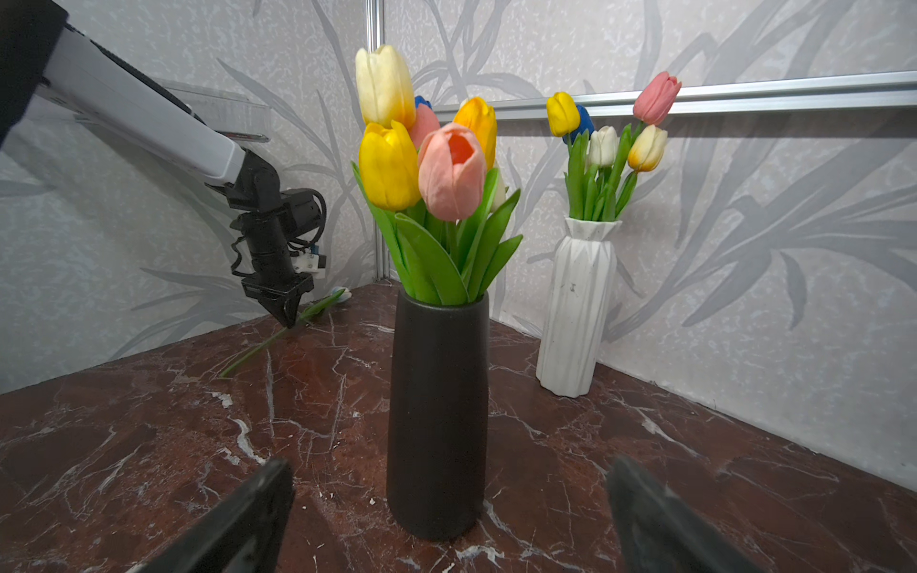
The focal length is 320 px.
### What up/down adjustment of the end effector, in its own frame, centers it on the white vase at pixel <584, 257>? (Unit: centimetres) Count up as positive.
-6.6

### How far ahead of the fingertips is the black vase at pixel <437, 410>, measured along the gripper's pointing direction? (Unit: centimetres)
12.0

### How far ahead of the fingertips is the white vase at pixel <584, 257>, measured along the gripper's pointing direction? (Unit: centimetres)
32.3

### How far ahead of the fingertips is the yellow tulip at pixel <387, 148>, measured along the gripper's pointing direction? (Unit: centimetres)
12.1

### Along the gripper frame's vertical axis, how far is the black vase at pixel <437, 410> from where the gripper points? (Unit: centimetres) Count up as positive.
-10.2

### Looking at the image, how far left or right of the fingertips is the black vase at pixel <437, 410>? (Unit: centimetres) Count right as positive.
-0.5

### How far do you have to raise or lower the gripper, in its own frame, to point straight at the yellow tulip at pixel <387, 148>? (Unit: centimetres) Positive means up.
+7.3

